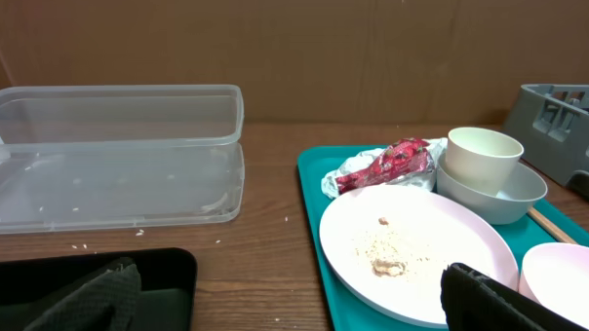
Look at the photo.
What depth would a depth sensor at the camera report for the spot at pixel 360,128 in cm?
61.5

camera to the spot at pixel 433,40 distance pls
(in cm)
56.4

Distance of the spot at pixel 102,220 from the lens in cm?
35.4

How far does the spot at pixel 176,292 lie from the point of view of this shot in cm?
27.9

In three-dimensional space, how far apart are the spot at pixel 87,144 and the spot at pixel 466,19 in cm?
60.7

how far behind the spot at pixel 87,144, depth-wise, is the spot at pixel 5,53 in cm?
23.5

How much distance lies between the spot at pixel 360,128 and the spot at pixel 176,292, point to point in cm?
44.8

